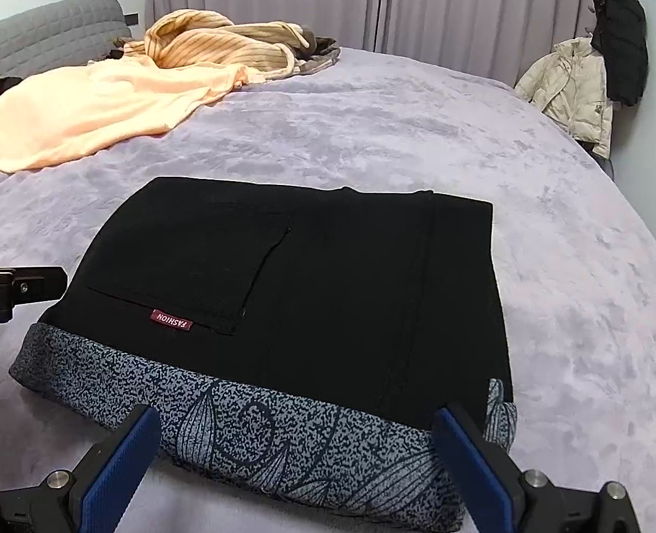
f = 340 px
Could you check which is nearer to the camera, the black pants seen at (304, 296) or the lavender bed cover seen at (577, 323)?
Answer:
black pants
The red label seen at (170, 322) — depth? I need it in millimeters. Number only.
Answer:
145
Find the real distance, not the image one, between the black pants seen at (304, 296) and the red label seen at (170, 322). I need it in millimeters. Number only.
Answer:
66
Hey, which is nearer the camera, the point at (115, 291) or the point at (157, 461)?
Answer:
point at (157, 461)
